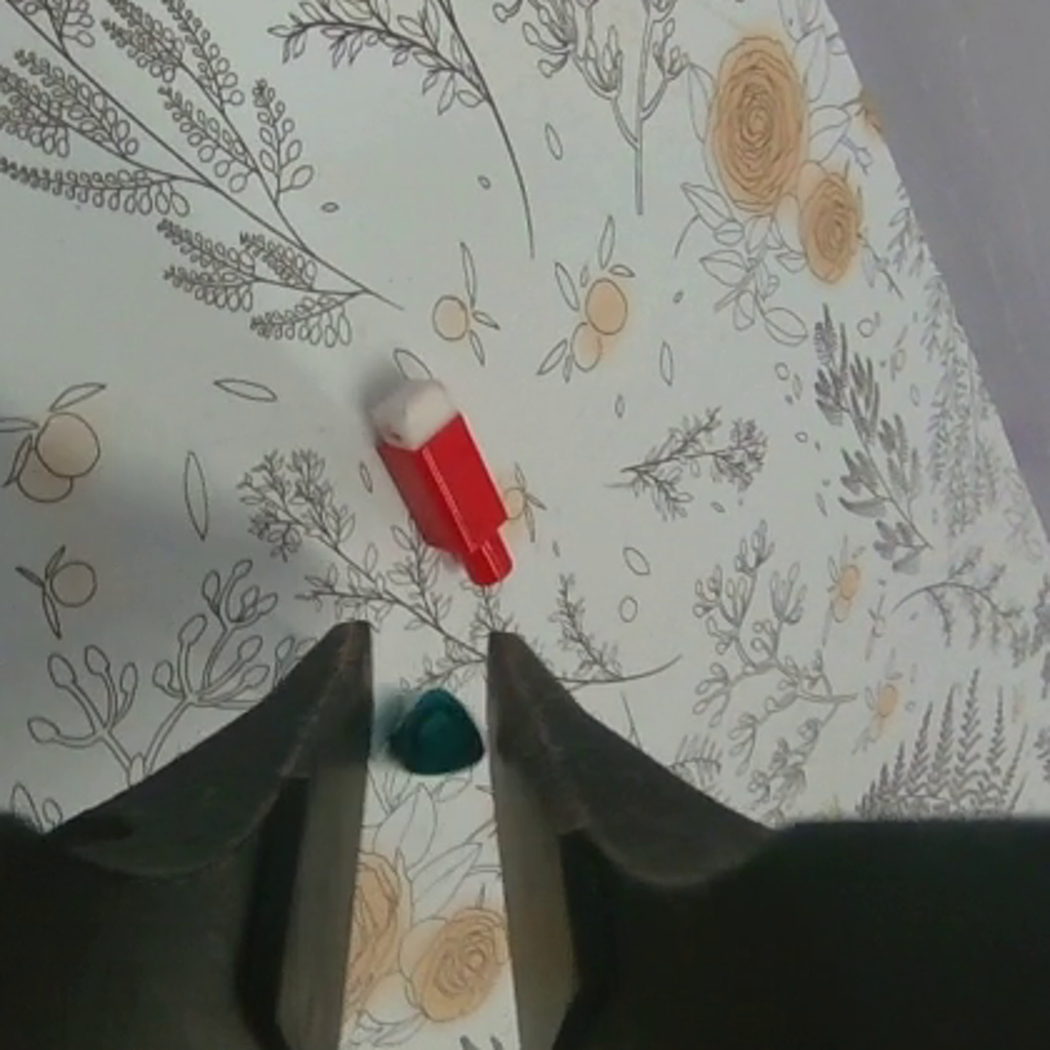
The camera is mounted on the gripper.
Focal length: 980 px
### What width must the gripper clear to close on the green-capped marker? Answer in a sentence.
I'd estimate 15 millimeters.

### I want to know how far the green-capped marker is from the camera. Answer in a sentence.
The camera is 188 millimeters from the green-capped marker.

